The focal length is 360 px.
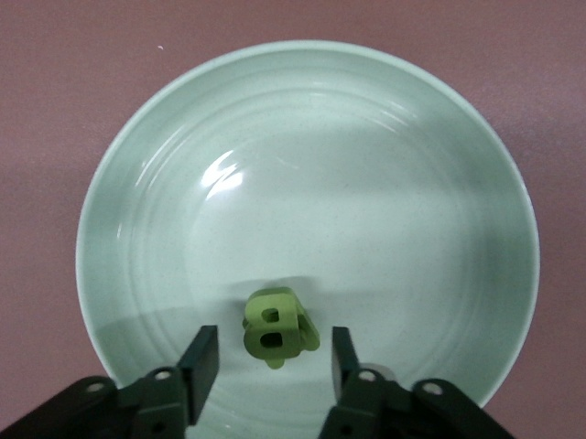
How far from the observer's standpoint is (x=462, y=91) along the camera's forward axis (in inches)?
6.42

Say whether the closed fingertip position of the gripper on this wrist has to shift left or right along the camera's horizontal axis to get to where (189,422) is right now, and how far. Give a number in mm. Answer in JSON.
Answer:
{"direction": "left", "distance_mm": 26}

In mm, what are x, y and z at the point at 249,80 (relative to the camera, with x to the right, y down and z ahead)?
(-19, -60, 148)

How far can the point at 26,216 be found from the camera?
176mm

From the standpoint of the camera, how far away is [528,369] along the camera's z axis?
18.8cm

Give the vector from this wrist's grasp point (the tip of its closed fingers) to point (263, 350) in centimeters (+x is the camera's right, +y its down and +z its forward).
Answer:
(-0.4, -0.8, -1.4)

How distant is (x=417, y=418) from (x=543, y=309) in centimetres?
12.3

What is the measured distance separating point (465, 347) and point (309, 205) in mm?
101

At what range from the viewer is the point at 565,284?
7.05 inches

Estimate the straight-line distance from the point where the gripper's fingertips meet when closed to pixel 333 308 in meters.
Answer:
0.038

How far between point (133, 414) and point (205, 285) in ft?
0.251

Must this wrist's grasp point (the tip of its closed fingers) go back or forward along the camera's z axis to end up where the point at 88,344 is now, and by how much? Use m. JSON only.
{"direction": "forward", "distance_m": 0.024}

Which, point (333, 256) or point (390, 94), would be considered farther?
point (333, 256)

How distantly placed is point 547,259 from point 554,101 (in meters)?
0.076

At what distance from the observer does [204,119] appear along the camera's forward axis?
15.5 cm

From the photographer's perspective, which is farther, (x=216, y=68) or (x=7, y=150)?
(x=7, y=150)

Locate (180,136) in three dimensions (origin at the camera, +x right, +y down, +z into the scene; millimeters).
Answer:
(-51, -38, 156)

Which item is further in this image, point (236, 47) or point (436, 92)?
point (236, 47)

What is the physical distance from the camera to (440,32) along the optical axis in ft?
0.520

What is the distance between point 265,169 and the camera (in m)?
0.165

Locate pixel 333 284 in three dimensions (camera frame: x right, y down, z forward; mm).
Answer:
(19, 30, 175)

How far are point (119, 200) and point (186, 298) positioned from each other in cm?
5.7

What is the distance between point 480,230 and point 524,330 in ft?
0.153

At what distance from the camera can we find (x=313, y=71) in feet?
0.480

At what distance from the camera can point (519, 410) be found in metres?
0.192

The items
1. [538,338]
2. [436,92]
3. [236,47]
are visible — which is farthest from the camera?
[538,338]

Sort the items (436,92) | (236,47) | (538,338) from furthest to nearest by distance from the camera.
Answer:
(538,338) → (236,47) → (436,92)
